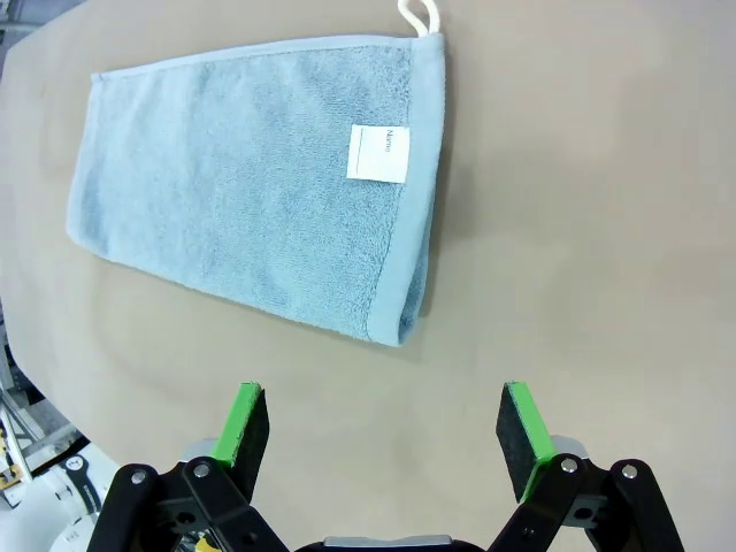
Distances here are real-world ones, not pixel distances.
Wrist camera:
How much distance lies between point 401,234 and point 665,110, point to point? Answer: 162mm
Order point 247,274 and point 401,234 by distance to the camera: which is closest? Answer: point 401,234
Would you say point 506,288 lies more than 380mm from where the camera is? Reply YES or NO. Answer: NO
What's the camera depth reading for point 395,78? Answer: 213mm
Please tell me the depth of point 536,113 as seen from the camera. Answer: 193mm
If I'm looking through this camera, how far away is point 667,140? Answer: 167mm
how far away is point 665,110 from the camera in this shot Answer: 164mm
